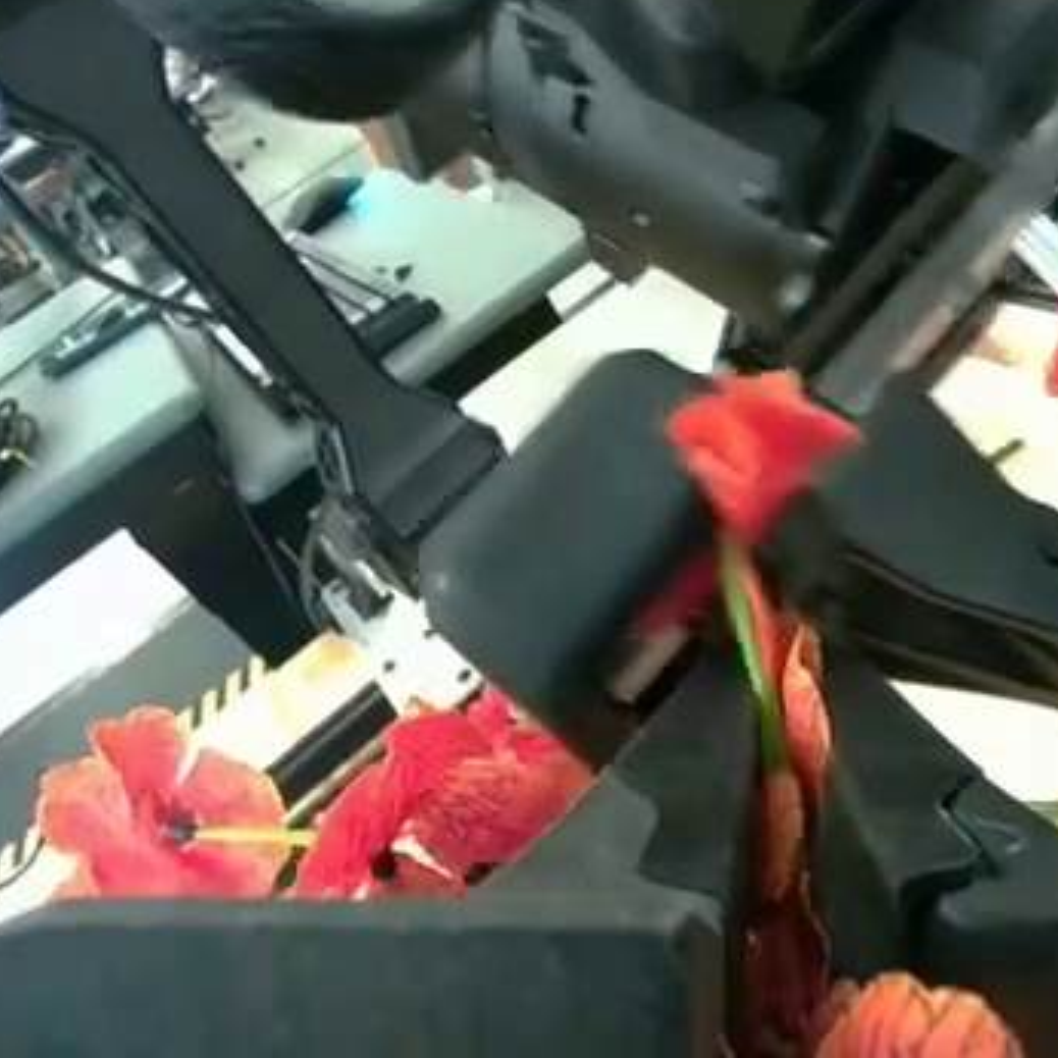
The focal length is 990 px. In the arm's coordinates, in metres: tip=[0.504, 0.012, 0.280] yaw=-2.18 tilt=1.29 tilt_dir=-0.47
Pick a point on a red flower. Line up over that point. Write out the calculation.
Red flower: at (756, 451)
Where the gripper would land: (763, 689)
Gap right in the image ~ 0.010 m
Gap up in the image ~ 0.010 m
Image right, in the arm's axes = (cos(yaw), sin(yaw)) = (cos(-2.18), sin(-2.18)) = (-0.572, -0.820)
Image up, in the arm's axes = (-sin(yaw), cos(yaw)) = (0.820, -0.572)
Move = gap right * image right + gap up * image up = 0.010 * (-0.572, -0.820) + 0.010 * (0.820, -0.572) = (0.002, -0.014) m
Target = tip + move = (0.504, 0.012) + (0.002, -0.014) = (0.506, -0.002) m
Distance to move = sqrt(0.002**2 + (-0.014)**2) = 0.014 m
Lined up before the move (within 0.02 m)? 0.014 < 0.02, so yes
